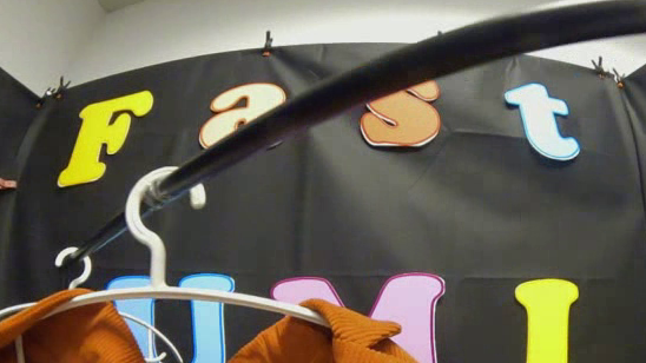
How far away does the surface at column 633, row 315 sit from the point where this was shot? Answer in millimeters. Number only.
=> 601
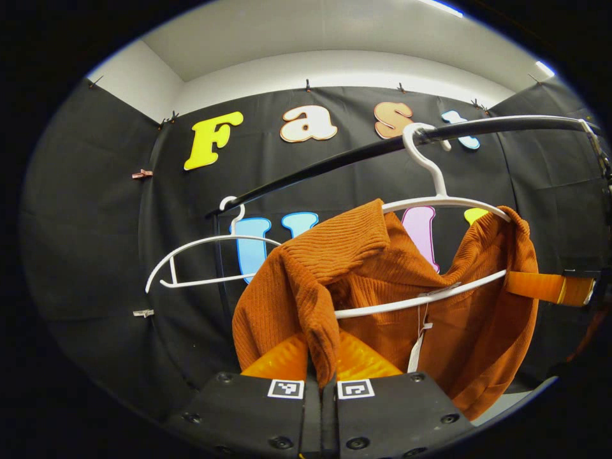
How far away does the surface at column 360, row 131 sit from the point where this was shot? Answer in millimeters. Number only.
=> 737
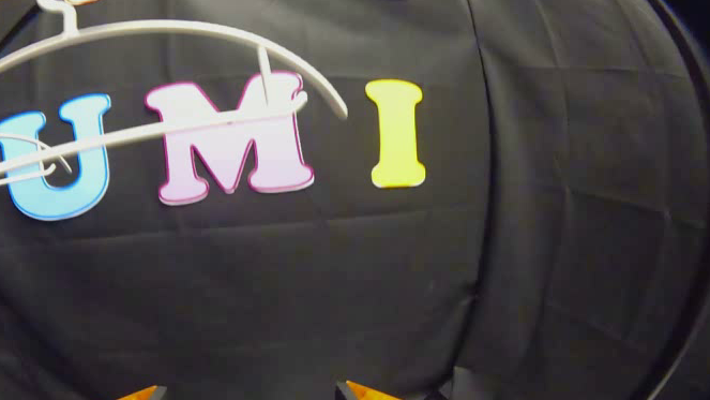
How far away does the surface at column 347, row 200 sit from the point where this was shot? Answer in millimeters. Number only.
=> 773
